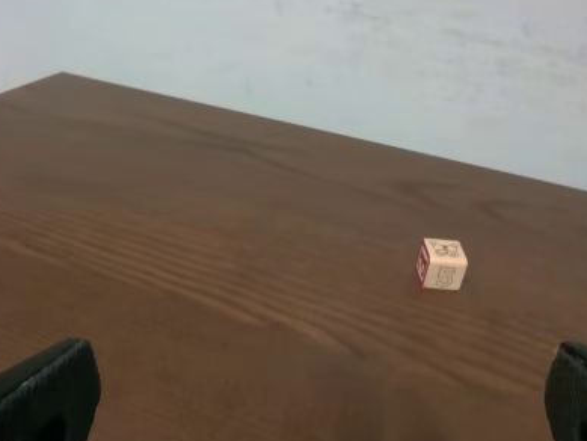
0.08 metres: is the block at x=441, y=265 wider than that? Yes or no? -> no
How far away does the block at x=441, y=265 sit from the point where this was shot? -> 37.9 centimetres or so.
